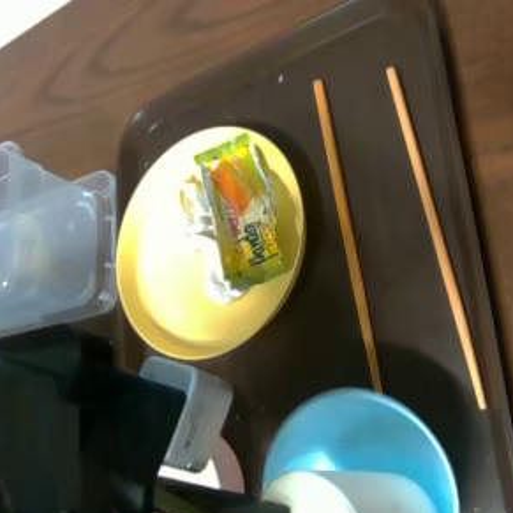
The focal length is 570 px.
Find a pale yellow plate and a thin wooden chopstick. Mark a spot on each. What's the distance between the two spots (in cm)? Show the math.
Pale yellow plate: at (194, 327), depth ≈ 46.0 cm
Thin wooden chopstick: at (394, 76), depth ≈ 39.4 cm
Offset in the image plane ≈ 22.7 cm
Depth offset = 46.0 - 39.4 = 6.6 cm
Total distance = √(offset in the image plane² + depth offset²) = √(22.7² + 6.6²) = 23.6 cm
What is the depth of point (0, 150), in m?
0.473
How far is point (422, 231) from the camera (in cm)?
37.0
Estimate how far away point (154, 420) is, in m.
0.224
